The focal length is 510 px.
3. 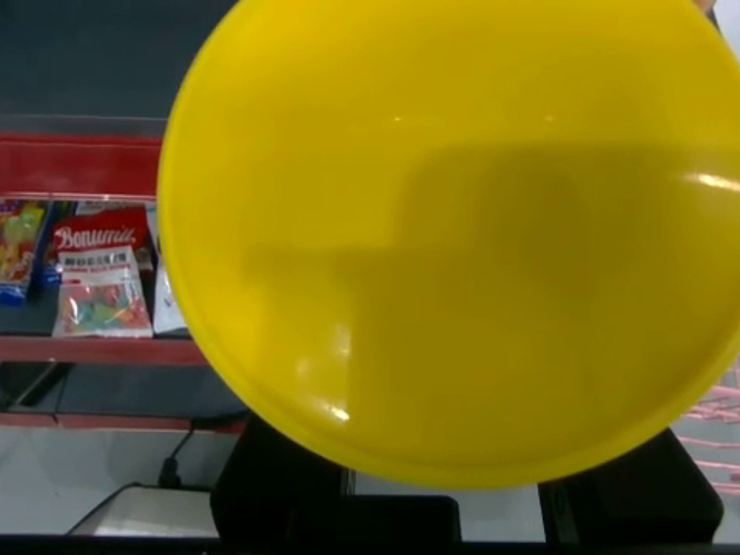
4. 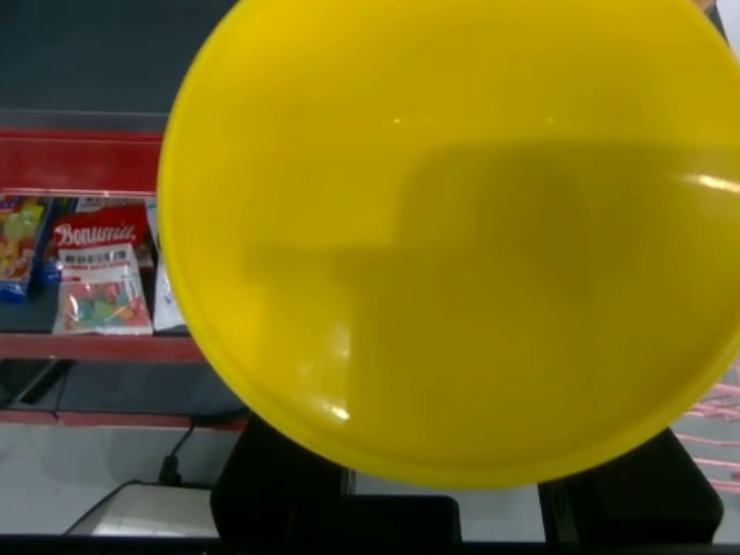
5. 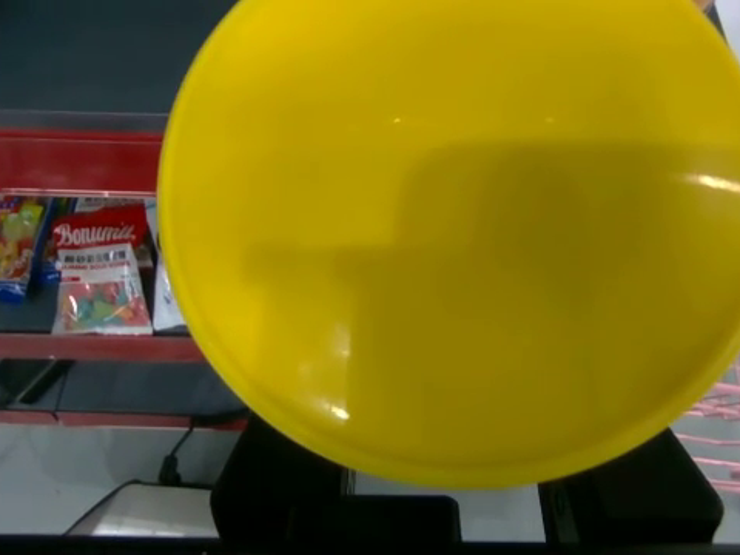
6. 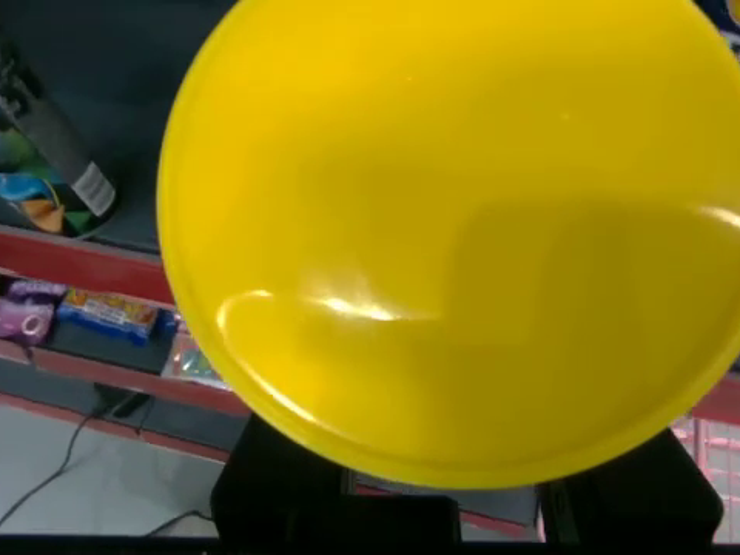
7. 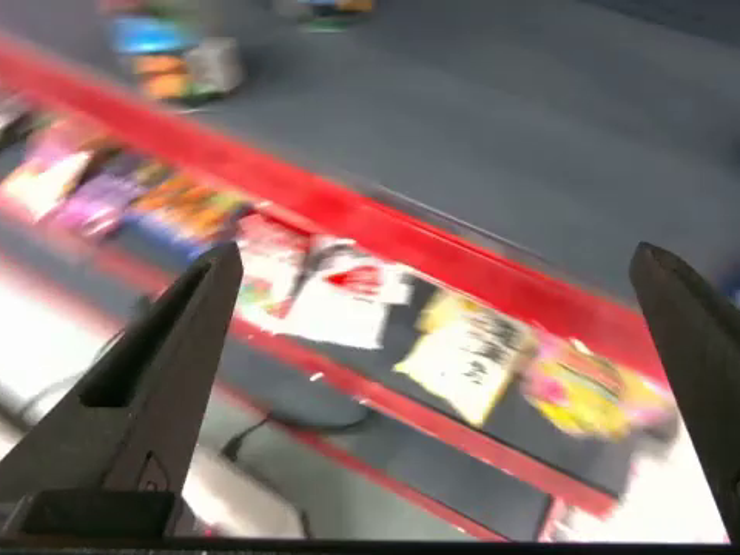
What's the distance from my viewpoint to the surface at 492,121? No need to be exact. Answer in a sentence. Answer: The depth at the surface at 492,121 is 37 centimeters.
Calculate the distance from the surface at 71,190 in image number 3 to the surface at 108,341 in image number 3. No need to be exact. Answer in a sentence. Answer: A string stretched from the surface at 71,190 in image number 3 to the surface at 108,341 in image number 3 would measure 45 centimeters.
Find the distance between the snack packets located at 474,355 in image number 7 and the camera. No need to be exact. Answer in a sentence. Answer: Looking through the camera, the snack packets located at 474,355 in image number 7 is about 70 centimeters away.
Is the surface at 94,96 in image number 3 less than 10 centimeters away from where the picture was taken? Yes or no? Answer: no
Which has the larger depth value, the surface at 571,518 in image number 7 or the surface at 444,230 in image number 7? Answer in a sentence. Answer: Of the surface at 571,518 in image number 7 and the surface at 444,230 in image number 7, the more remote from the camera is the surface at 571,518 in image number 7.
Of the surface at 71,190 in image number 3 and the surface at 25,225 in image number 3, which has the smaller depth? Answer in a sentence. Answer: Out of the surface at 71,190 in image number 3 and the surface at 25,225 in image number 3, closest to the camera is the surface at 71,190 in image number 3.
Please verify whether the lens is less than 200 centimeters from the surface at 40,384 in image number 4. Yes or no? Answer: yes
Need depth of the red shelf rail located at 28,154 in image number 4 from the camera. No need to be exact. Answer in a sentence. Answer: The depth of the red shelf rail located at 28,154 in image number 4 is 28 centimeters.
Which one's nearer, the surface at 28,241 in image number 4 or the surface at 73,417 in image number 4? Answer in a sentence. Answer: Comparing how far the surface at 28,241 in image number 4 and the surface at 73,417 in image number 4 are from the camera, the nearer is the surface at 28,241 in image number 4.
